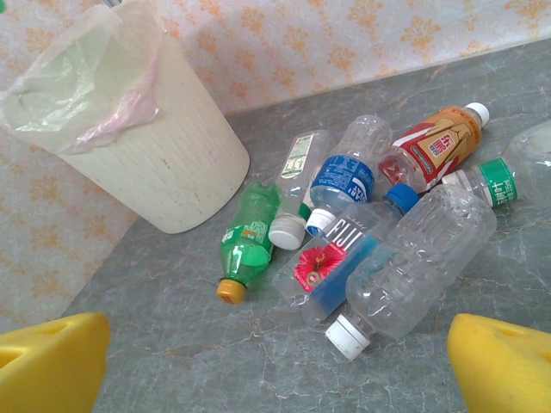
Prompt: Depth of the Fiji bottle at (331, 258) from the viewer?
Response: Approx. 302 millimeters

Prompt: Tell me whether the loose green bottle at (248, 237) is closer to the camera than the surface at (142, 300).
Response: Yes

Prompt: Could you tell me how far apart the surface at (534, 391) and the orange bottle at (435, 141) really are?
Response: Approx. 296 millimeters

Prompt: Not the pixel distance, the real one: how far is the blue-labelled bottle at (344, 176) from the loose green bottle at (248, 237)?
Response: Approx. 127 millimeters

